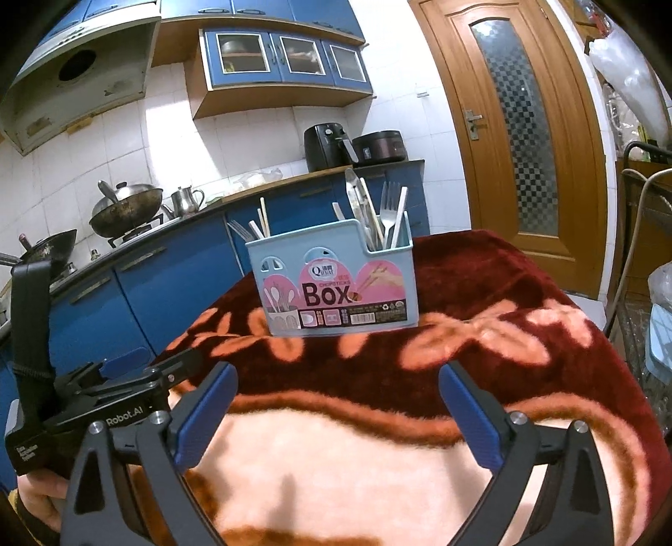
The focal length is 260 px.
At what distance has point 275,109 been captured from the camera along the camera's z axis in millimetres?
1225

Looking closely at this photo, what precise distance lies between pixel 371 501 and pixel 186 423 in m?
0.115

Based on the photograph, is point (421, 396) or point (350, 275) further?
point (350, 275)

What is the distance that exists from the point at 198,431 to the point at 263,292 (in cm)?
24.1

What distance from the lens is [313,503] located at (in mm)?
116

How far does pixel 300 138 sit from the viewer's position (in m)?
1.386

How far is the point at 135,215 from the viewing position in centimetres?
63.8

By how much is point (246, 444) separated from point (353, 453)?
0.086 metres

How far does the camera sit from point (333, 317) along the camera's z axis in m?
0.283

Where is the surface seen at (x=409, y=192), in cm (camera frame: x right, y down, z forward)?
(42.3, -57.5, 137.3)

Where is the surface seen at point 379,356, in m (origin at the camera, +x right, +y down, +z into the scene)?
(0.039, 0.060, 0.232)

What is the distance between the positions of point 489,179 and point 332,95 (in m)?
1.053

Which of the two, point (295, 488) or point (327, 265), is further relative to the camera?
point (327, 265)

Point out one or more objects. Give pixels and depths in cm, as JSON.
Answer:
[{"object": "fork", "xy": [390, 211], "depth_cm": 28.9}]

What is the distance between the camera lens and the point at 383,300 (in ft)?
0.872

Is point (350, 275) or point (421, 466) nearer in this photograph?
point (421, 466)

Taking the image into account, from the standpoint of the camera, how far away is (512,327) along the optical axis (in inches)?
8.14

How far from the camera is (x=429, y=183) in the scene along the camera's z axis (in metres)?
1.443
